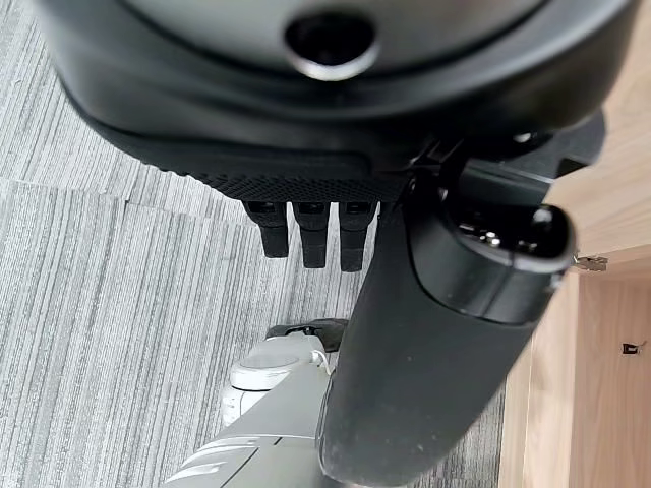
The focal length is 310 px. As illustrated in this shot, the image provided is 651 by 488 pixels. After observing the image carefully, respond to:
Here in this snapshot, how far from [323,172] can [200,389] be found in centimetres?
62.7

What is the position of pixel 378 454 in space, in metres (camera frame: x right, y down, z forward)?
(0.010, 0.053, 0.082)

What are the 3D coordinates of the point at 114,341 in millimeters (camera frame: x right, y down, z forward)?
(-408, 154, 559)

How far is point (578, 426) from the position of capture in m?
0.589

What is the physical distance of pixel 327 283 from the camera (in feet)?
2.043

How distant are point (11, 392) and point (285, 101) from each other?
2.575 feet

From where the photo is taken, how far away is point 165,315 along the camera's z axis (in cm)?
57.5

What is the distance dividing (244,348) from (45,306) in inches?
14.06

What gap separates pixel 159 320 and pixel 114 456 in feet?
0.800

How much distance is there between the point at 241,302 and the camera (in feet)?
1.956

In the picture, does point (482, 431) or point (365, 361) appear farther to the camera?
point (482, 431)

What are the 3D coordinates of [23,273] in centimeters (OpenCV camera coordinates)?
(-56.7, 3.2, 54.9)

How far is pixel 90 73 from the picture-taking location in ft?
0.152

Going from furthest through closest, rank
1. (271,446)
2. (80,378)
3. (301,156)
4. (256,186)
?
(80,378) > (271,446) > (256,186) > (301,156)

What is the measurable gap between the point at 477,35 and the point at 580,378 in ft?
2.505

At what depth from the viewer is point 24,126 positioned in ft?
1.889

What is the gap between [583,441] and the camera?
58.6 cm

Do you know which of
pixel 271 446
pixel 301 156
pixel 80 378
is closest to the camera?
pixel 301 156

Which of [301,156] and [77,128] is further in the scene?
[77,128]

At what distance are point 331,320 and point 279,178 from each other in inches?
22.07

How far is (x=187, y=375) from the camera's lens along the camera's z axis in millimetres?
570

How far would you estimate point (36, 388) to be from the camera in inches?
20.99

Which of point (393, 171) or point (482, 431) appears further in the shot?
point (482, 431)
